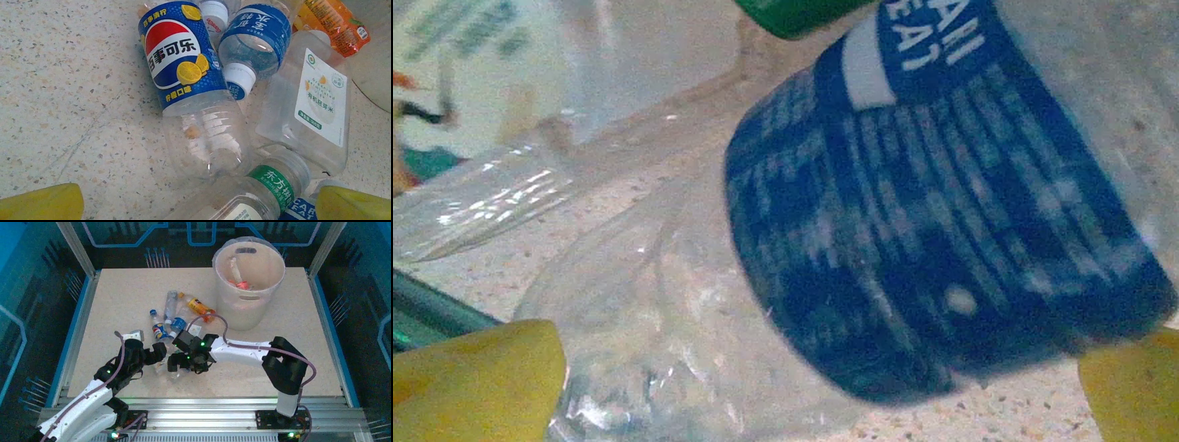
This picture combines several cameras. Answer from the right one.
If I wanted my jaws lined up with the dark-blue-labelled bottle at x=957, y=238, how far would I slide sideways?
1.6 cm right
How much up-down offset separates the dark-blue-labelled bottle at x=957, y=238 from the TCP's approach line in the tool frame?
3.6 cm up
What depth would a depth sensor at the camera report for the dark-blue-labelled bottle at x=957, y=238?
6.1 cm
